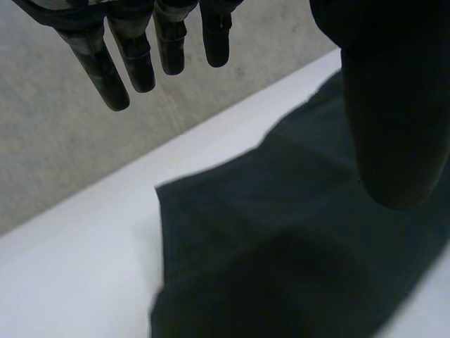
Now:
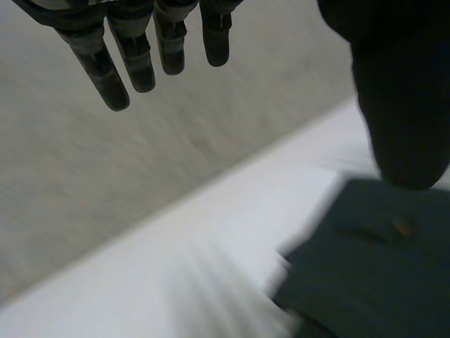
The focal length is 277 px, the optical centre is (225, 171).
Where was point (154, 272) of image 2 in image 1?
[120, 210]
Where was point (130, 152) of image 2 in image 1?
[94, 94]
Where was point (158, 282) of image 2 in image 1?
[124, 217]
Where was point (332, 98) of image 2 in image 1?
[309, 49]
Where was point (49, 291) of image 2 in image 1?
[6, 242]
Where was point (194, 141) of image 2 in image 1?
[165, 87]
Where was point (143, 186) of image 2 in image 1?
[110, 133]
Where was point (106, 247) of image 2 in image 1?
[71, 198]
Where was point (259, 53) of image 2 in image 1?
out of view
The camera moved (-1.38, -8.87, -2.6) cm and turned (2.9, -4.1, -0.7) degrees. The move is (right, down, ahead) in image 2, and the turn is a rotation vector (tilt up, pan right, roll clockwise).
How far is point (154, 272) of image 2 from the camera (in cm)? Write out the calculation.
In image 1: (120, 210)
Lens distortion: small
Corrected for the turn = (120, 210) rotated by (-2.9, 4.1, 0.7) degrees = (141, 222)
Disparity in y = 222 − 272 = -50 px
Pixels from centre = 222 − 171 = 51 px
Depth = (focal length × move down − pixels from centre × move ahead) ÷ disparity = (277 × (-8.87) − 51 × (-2.6)) ÷ (-50) = (-2456.99 − (-132.6)) ÷ (-50) = -2324.39 ÷ (-50) = 46.5 cm
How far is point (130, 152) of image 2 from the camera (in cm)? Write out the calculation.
In image 1: (94, 94)
Lens distortion: small
Corrected for the turn = (94, 94) rotated by (-2.9, 4.1, 0.7) degrees = (120, 110)
Disparity in y = 110 − 152 = -42 px
Pixels from centre = 110 − 171 = -61 px
Depth = (focal length × move down − pixels from centre × move ahead) ÷ disparity = (277 × (-8.87) − (-61) × (-2.6)) ÷ (-42) = (-2456.99 − 158.6) ÷ (-42) = -2615.59 ÷ (-42) = 62.3 cm
